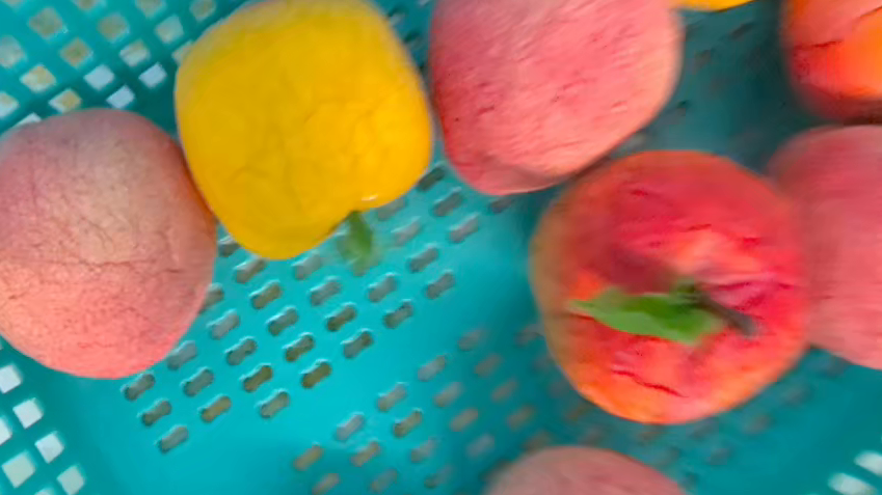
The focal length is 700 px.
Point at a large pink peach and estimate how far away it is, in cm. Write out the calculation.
Pixel: (79, 232)
Edges: (25, 126), (142, 367)
Apparent span = sqrt((142 - 25)**2 + (367 - 126)**2) = 268 px
Actual span ~ 5.9 cm
Distance from the camera = focal length * actual span / apparent span = 700 * 5.9 / 268 = 15.4 cm
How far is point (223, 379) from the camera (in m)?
0.208
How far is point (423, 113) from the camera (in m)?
0.167
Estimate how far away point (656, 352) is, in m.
0.160
